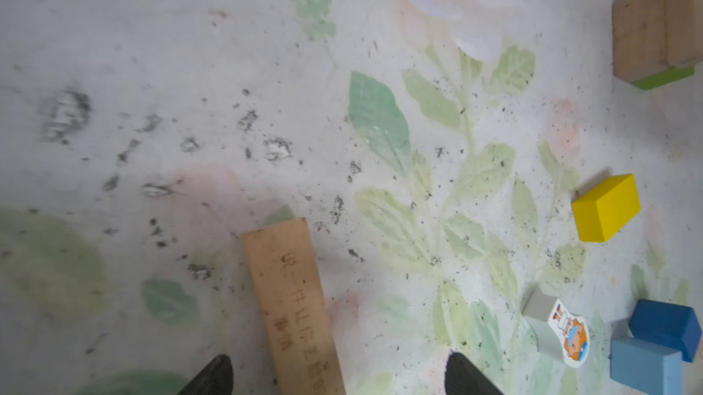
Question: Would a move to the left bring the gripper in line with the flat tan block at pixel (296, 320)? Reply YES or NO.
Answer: YES

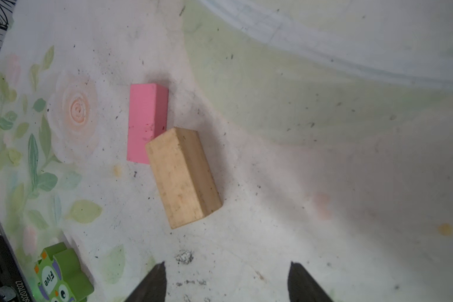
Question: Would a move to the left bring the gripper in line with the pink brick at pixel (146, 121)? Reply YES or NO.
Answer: YES

